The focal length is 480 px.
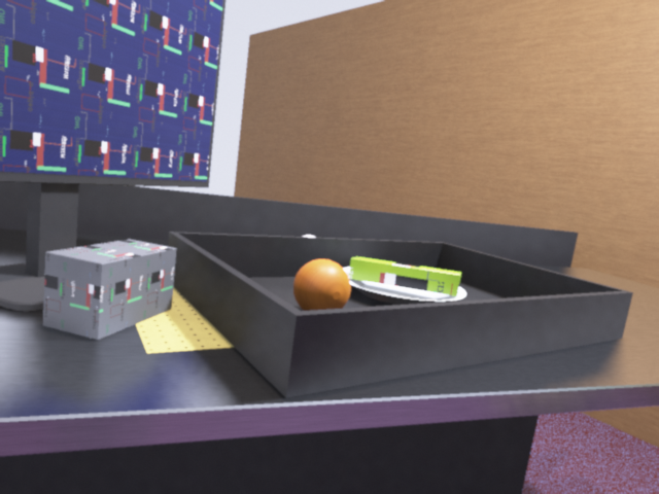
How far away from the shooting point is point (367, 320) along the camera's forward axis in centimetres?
44.8

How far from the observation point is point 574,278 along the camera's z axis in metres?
0.805

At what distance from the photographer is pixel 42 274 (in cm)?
63.5

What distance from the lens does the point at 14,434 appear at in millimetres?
336

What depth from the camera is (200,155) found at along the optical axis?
2.844 ft

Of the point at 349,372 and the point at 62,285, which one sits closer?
the point at 349,372

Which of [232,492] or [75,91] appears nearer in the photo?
[75,91]

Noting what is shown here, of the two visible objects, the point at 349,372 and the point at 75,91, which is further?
the point at 75,91

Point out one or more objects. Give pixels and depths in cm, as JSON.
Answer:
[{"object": "box", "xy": [107, 286], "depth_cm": 48.2}]

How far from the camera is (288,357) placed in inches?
16.24

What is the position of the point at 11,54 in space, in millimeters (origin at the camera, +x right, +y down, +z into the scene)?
(-359, -218, 540)

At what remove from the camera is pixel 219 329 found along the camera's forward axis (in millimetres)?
547

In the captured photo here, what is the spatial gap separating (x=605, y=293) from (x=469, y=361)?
0.961ft

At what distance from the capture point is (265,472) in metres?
1.351

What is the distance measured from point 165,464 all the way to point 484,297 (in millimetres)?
930

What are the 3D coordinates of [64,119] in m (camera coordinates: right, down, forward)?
(-0.340, -0.163, 0.612)

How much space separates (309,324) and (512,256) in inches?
48.93

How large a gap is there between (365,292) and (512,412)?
1.054ft
